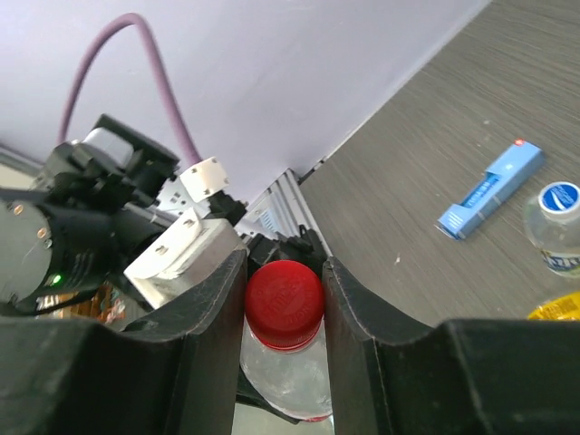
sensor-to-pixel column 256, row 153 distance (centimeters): 84.4
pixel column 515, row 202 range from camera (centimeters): 49.9
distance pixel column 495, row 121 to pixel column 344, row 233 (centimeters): 31.7
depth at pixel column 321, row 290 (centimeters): 13.1
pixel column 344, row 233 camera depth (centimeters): 69.1
